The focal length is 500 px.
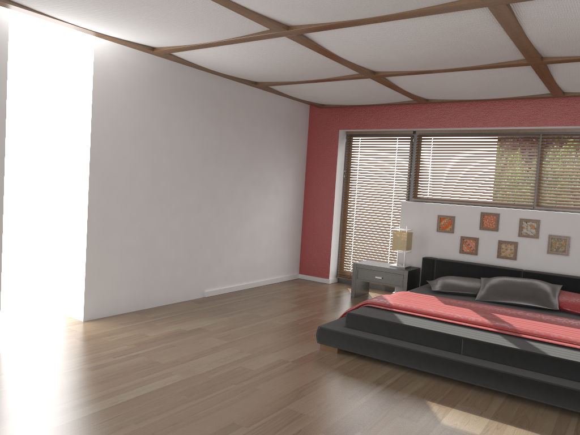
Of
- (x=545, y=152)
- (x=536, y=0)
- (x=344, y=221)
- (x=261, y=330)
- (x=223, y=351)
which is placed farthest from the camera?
(x=344, y=221)

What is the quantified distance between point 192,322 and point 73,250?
1.23 m

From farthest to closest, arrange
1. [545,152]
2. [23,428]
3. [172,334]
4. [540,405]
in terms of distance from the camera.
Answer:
1. [545,152]
2. [172,334]
3. [540,405]
4. [23,428]

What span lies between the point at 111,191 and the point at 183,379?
6.62ft

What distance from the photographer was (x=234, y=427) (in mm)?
2650

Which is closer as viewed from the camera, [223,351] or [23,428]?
[23,428]

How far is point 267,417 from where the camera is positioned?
2.79 metres

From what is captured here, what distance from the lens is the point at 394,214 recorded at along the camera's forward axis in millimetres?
6544

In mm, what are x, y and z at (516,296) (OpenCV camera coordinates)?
(2109, 737, 4682)

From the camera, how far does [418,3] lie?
112 inches

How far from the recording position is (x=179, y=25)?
3409 millimetres

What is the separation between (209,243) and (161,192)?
0.92 m

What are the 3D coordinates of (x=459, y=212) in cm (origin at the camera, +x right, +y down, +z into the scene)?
(195, -6, 579)

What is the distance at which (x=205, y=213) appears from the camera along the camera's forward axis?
5.52 m

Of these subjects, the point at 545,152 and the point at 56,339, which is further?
the point at 545,152

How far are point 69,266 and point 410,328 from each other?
3.00 metres

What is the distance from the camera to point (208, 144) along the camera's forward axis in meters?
5.47

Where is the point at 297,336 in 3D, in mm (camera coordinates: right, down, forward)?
(61, 1029, 4357)

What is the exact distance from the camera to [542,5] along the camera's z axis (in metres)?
2.79

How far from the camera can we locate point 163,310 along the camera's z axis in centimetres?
493

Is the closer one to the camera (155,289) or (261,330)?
(261,330)

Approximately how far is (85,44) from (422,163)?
4048 mm

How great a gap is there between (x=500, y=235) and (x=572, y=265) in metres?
0.75
